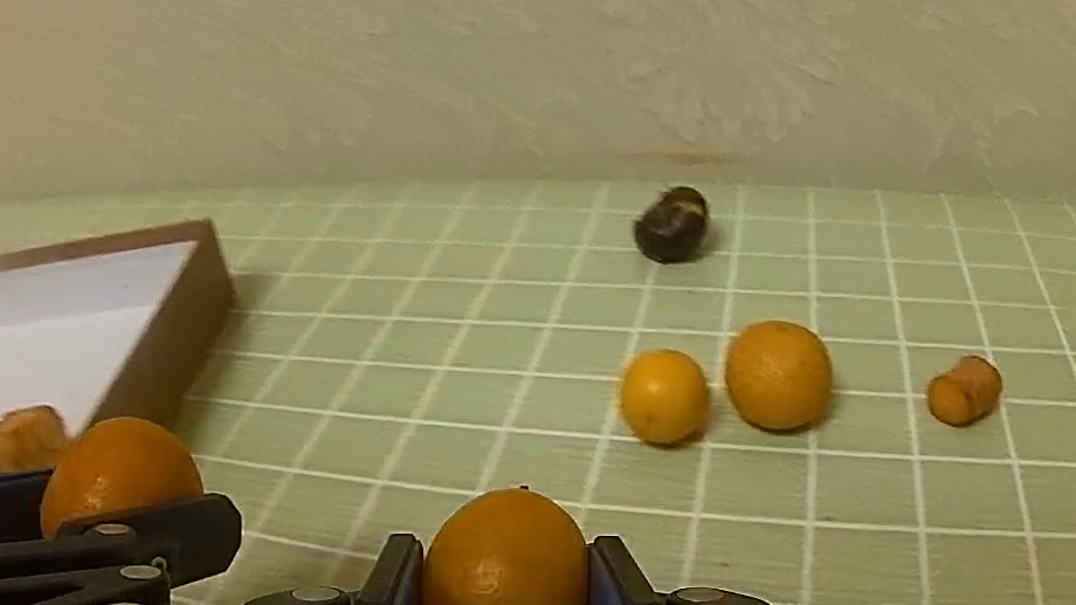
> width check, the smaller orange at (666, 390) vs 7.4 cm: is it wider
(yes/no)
No
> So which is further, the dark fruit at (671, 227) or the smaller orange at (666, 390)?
The dark fruit
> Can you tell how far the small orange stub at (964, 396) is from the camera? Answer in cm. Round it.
29 cm
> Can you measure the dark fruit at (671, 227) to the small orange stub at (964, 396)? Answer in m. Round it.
0.16 m
